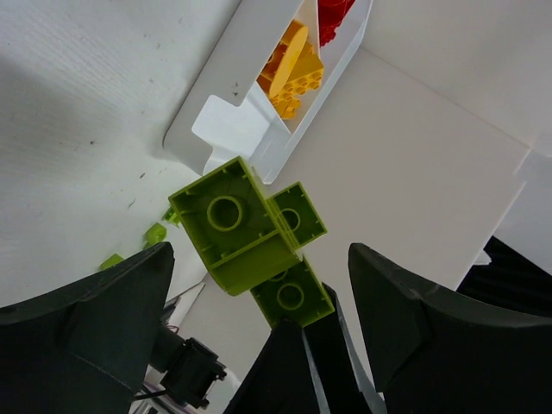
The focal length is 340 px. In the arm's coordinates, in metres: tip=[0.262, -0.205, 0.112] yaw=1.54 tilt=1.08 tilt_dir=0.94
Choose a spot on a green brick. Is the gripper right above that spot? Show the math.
Green brick: at (294, 295)
Spot straight below the gripper: (73, 125)
Offset right in the image ≈ -0.011 m, ignoring height (the point only appears right of the landing spot because of the viewpoint)
Offset up in the image ≈ -0.015 m
Image right, in the arm's axes = (cos(yaw), sin(yaw)) = (cos(1.54), sin(1.54)) = (0.031, 1.000)
Image up, in the arm's axes = (-sin(yaw), cos(yaw)) = (-1.000, 0.031)
Move = offset right · image right + offset up · image up = -0.011 · (0.031, 1.000) + (-0.015) · (-1.000, 0.031) = (0.015, -0.011) m
Goal = tip + move = (0.262, -0.205) + (0.015, -0.011) = (0.277, -0.216) m
Length of the move = √(0.015² + (-0.011)²) = 0.019 m
Lined up (within 0.02 m)? 0.019 < 0.02, so yes
